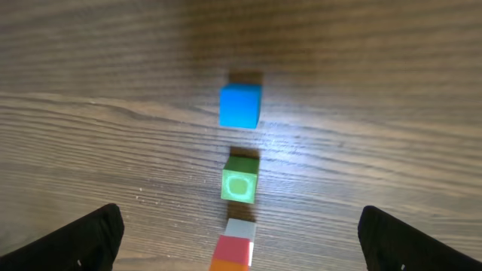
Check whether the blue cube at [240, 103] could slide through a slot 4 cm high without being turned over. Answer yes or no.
yes
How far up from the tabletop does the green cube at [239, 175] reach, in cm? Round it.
3
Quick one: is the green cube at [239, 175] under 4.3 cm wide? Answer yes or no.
yes
